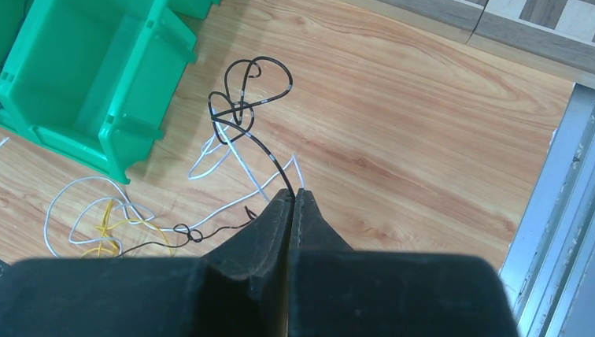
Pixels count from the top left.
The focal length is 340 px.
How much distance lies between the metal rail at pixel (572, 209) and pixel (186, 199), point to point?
around 14.5 inches
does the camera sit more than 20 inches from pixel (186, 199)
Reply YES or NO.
NO
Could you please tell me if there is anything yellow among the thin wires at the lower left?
Yes, there is.
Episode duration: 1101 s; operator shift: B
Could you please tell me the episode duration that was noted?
The noted episode duration is 1101 s.
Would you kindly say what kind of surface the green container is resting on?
The green container is resting on a surface with a wood-grain look.
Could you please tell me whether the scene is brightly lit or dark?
The scene is brightly lit.
